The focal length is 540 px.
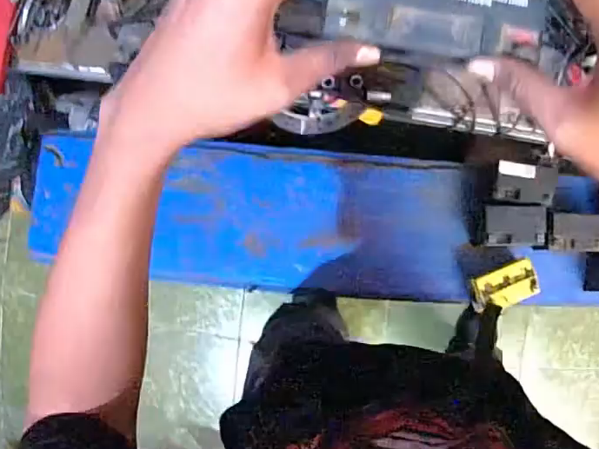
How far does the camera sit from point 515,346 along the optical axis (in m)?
1.440

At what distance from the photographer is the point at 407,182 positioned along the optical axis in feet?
3.187

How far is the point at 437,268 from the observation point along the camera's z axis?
950 mm

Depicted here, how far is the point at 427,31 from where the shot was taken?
0.258 metres

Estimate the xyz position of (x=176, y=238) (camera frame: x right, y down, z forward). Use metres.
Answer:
(-0.229, 0.027, 0.984)

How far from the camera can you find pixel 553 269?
0.892 m

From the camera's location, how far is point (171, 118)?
0.259 meters

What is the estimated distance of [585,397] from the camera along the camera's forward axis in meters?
1.358

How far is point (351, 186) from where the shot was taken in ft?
3.244

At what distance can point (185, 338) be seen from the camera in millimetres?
1466

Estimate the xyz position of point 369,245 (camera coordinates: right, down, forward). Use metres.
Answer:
(0.125, 0.038, 0.963)
